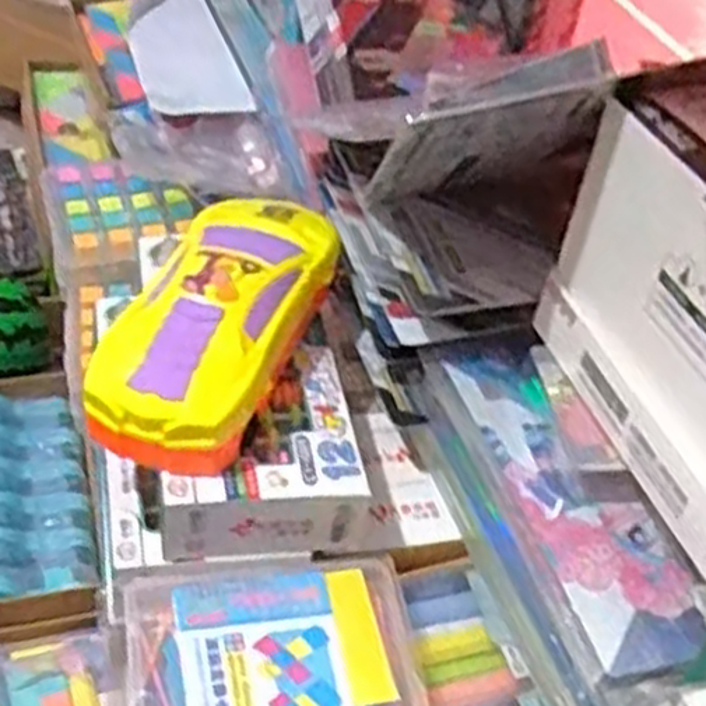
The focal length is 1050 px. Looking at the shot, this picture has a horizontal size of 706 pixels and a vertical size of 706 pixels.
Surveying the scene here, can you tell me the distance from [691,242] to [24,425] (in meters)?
0.678

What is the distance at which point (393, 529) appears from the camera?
60.3 centimetres

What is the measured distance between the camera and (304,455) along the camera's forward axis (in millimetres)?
557

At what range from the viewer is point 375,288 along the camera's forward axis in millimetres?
629

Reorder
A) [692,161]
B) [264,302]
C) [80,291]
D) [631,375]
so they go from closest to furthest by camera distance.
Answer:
1. [692,161]
2. [631,375]
3. [264,302]
4. [80,291]

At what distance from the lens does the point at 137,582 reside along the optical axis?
21.07 inches

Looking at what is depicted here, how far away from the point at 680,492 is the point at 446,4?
48.6 centimetres

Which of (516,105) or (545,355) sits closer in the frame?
(516,105)

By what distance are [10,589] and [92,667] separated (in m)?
0.103

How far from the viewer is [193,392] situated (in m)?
0.526

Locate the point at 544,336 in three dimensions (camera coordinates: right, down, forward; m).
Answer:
(0.102, -0.008, 0.577)

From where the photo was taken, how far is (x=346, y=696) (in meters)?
0.502

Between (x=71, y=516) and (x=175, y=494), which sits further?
(x=71, y=516)

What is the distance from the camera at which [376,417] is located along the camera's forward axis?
0.681 meters

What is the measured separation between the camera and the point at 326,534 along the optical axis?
1.820 feet

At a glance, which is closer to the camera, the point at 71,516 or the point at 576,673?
the point at 576,673

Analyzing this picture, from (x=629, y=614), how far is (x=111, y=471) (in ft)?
0.905

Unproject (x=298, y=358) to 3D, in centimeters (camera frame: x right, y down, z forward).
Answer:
(-3.2, 0.4, 61.5)

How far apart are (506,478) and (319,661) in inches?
5.19

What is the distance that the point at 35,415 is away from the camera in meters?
0.989

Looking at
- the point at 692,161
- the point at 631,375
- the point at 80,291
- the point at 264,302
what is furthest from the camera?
the point at 80,291

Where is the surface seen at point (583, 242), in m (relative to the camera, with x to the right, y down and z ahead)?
(0.114, -0.053, 0.542)

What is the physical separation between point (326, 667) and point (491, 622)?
0.119m
